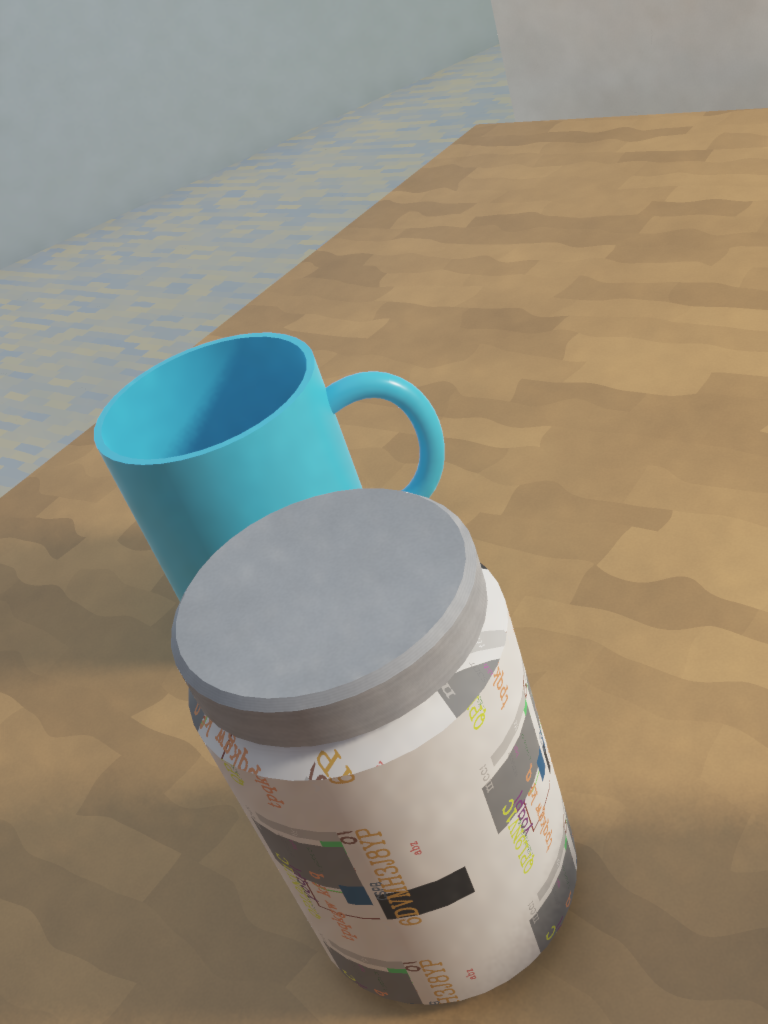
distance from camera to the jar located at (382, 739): 21.6 centimeters
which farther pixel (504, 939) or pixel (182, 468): Pixel (182, 468)
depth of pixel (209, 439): 43.2 centimeters
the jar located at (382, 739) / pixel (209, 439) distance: 24.1 centimeters
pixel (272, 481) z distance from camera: 35.8 centimeters
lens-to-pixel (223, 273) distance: 285.9 centimeters
